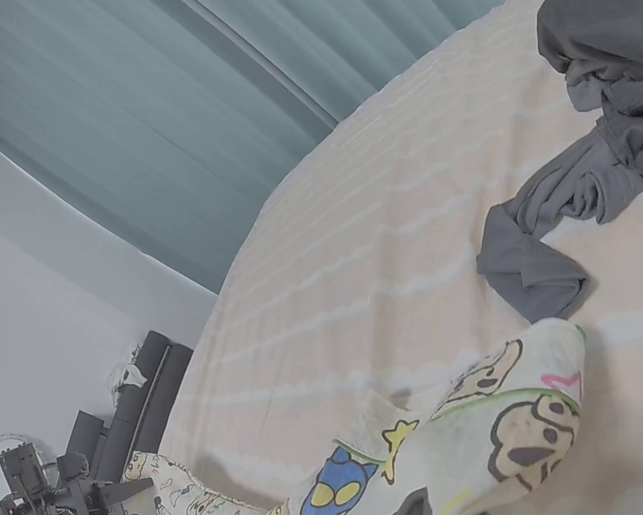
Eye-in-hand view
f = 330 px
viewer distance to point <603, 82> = 17.0 cm.
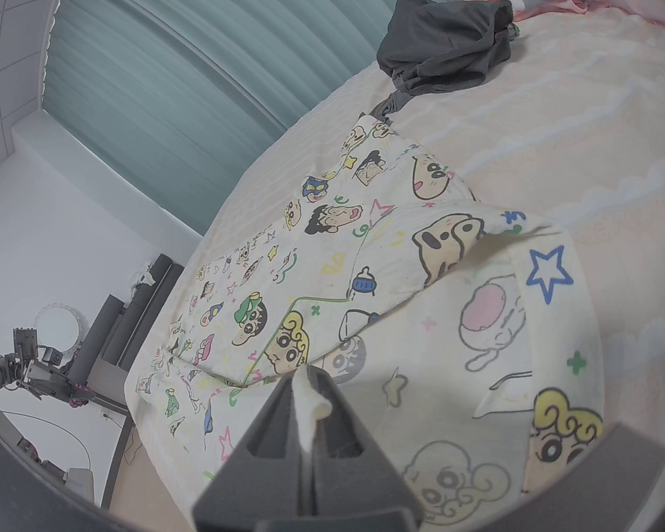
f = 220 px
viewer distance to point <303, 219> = 27.0 cm.
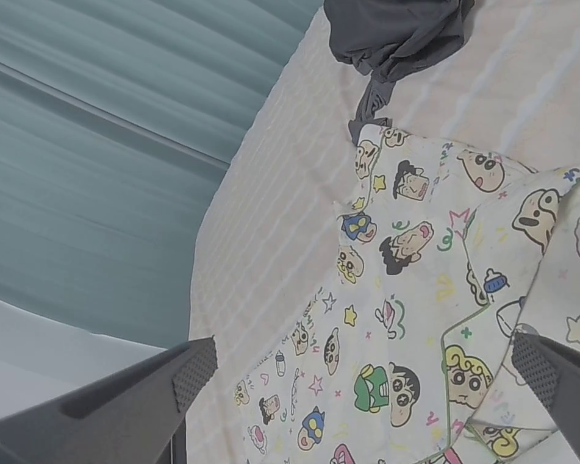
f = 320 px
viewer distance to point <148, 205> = 171.4 cm.
